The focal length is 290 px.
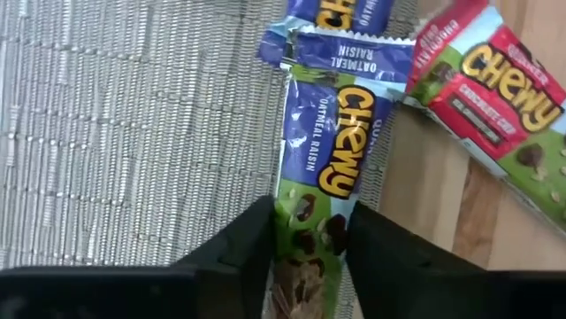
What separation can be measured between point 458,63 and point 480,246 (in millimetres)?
74

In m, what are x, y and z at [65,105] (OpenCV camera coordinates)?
(-0.086, -0.022, 0.110)

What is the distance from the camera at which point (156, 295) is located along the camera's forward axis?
0.03 meters

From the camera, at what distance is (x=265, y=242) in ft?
0.27

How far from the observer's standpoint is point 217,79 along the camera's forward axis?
0.358 feet

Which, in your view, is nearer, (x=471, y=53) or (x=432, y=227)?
(x=471, y=53)

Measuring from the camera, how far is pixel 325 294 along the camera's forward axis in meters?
0.09

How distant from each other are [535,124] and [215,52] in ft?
0.36

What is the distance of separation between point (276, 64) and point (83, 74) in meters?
0.07

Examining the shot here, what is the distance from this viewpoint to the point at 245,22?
10.7 cm

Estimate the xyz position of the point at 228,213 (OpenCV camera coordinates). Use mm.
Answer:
(-22, 20, 114)

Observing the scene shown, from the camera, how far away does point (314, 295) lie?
92 millimetres

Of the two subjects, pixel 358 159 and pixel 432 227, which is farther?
pixel 432 227

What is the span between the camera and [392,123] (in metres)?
0.11

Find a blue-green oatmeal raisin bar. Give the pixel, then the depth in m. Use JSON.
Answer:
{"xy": [332, 143], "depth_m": 0.085}

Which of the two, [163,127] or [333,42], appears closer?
[333,42]

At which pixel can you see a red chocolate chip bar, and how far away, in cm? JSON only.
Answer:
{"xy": [495, 98], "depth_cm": 8.9}

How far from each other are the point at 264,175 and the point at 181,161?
0.108ft

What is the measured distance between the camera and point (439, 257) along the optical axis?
63mm
